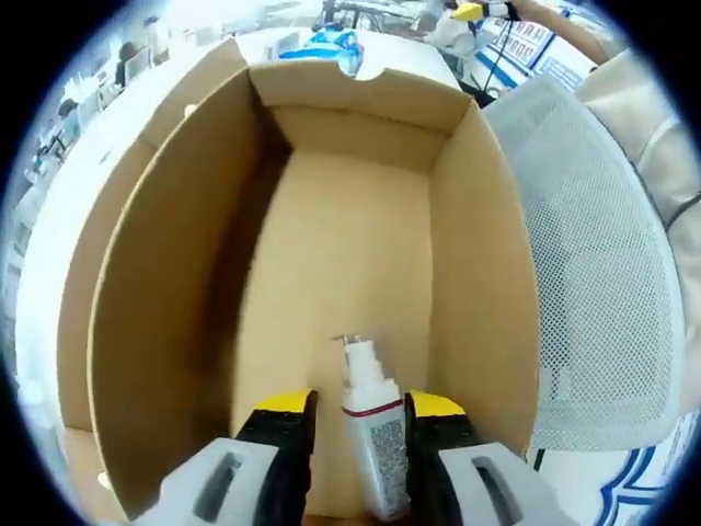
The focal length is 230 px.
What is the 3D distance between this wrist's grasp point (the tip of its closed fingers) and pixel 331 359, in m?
0.018

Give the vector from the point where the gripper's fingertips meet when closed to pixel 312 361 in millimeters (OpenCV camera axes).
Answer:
(-26, -7, 4)

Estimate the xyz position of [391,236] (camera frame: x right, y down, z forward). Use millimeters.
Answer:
(21, -35, 160)

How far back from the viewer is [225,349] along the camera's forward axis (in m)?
0.121

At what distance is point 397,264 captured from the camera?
0.154 metres

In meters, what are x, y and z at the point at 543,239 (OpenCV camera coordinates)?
(0.198, -0.051, 0.189)

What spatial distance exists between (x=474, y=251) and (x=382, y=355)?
0.264 ft

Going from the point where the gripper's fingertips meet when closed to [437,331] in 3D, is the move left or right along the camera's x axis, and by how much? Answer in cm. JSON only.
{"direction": "right", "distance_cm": 5.1}

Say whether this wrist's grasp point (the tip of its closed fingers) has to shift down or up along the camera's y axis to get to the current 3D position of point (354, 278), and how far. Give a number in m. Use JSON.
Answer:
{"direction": "up", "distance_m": 0.055}

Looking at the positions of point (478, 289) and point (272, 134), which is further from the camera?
point (272, 134)

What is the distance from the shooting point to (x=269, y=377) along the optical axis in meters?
0.122

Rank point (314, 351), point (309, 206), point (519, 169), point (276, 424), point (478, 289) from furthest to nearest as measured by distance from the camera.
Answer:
1. point (519, 169)
2. point (309, 206)
3. point (314, 351)
4. point (478, 289)
5. point (276, 424)

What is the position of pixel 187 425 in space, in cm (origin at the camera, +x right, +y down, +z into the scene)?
(-10.0, 8.0, 8.6)

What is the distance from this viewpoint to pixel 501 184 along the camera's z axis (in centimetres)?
8.7

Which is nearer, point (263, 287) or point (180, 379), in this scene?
point (180, 379)

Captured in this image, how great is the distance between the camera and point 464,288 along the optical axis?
0.116m

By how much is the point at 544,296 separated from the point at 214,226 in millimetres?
278

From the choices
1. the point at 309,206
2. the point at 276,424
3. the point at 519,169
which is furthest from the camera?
the point at 519,169

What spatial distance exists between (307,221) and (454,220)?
0.098 metres

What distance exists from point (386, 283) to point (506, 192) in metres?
0.092

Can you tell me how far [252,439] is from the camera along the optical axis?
0.059m

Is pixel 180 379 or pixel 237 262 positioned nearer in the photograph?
pixel 180 379

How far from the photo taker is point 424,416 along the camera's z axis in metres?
0.082

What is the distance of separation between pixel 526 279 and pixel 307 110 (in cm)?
16.9

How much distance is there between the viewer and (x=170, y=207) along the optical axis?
2.91 inches

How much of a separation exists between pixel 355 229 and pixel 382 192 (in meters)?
0.044

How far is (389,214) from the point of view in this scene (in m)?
0.165
